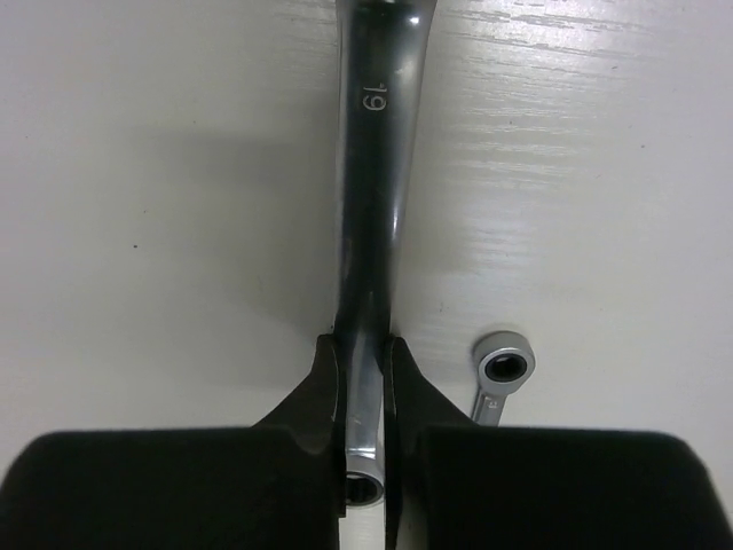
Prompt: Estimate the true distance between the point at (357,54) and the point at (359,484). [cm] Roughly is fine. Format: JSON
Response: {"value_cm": 14}

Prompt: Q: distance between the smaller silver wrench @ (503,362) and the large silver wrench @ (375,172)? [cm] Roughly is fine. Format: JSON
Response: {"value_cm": 8}

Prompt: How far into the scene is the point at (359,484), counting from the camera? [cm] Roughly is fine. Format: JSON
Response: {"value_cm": 17}

